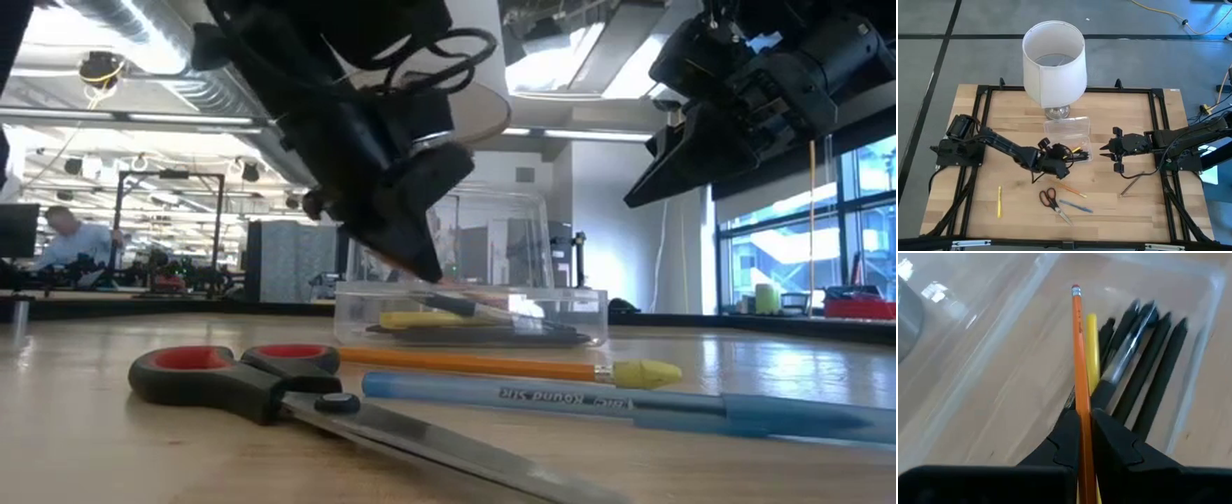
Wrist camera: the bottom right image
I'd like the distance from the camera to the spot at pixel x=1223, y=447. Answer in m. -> 0.140 m
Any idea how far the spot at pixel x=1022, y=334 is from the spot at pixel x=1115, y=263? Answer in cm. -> 11.3 cm
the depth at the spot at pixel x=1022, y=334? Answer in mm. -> 191 mm
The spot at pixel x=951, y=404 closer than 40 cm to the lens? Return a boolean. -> true
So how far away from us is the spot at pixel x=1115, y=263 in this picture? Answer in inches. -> 8.6 in
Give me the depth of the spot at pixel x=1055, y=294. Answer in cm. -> 20.8 cm
